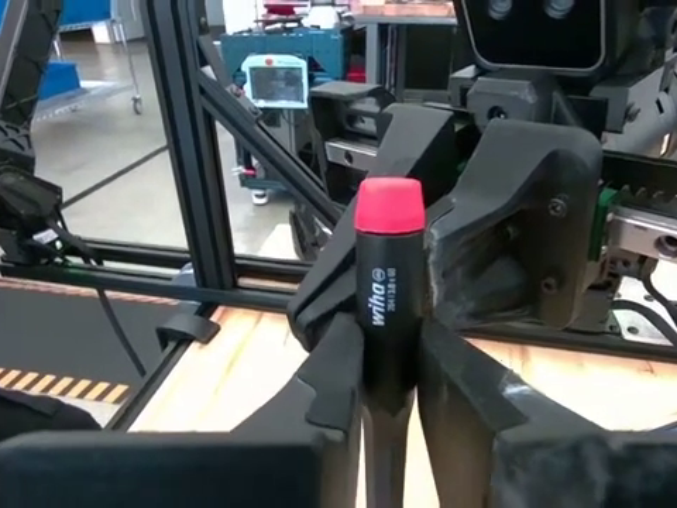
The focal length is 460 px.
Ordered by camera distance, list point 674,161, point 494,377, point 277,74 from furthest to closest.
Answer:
point 277,74 → point 674,161 → point 494,377

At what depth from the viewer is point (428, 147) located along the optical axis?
13.0 cm

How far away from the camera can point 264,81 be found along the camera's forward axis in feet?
7.587

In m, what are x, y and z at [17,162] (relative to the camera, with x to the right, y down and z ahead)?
(-0.335, -0.095, 0.475)

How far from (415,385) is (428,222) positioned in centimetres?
4.0

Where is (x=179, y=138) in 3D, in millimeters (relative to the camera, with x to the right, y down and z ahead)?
(-139, -100, 398)

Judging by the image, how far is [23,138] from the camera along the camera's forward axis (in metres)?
0.479

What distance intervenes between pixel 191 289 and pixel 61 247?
192mm

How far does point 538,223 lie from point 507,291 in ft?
0.070

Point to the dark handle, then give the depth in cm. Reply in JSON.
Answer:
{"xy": [388, 395], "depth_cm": 9.4}

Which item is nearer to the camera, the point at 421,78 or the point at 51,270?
the point at 51,270

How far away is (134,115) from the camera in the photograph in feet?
13.559

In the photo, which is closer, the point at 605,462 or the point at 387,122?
the point at 605,462

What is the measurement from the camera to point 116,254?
55.4cm

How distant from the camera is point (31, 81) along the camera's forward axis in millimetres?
478

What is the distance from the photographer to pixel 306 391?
0.069 m

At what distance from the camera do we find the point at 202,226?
17.41 inches

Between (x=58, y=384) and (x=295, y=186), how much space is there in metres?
1.342
